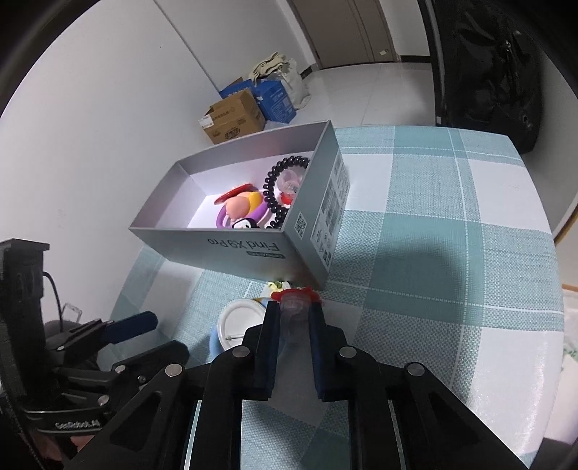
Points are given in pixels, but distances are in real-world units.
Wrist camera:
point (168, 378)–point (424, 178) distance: 0.203 m
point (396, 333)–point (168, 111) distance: 1.197 m
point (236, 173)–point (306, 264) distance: 0.143 m
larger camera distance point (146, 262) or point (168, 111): Point (168, 111)
